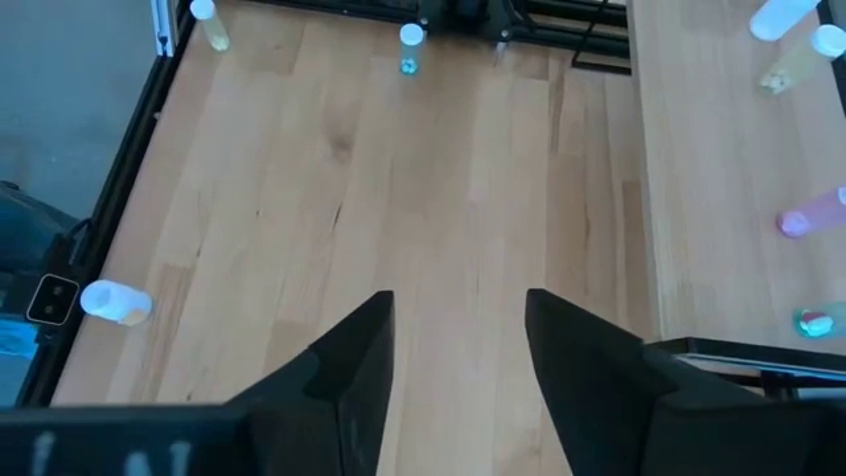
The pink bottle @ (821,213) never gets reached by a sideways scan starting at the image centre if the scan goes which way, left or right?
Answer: Left.
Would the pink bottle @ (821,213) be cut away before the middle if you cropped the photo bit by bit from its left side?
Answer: No.
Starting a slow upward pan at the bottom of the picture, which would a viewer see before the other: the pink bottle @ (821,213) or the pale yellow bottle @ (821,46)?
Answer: The pink bottle.
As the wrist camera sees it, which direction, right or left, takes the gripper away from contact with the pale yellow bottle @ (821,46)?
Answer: Left.
